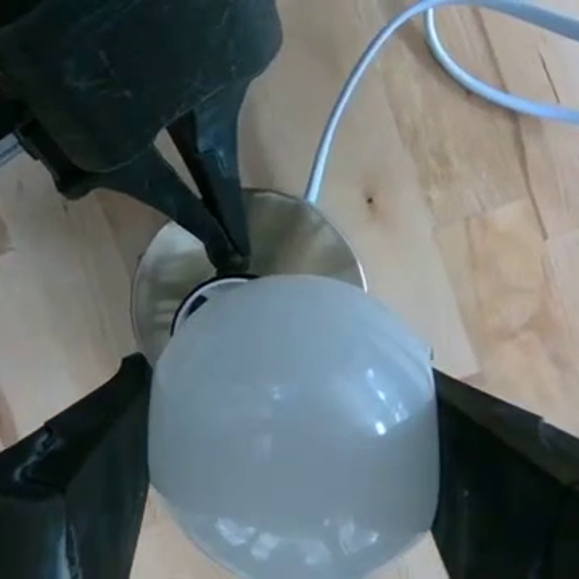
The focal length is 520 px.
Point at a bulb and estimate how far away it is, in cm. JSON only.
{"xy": [293, 428], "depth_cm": 8.3}
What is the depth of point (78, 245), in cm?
23.2
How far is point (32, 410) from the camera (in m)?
0.243
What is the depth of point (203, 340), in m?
0.090
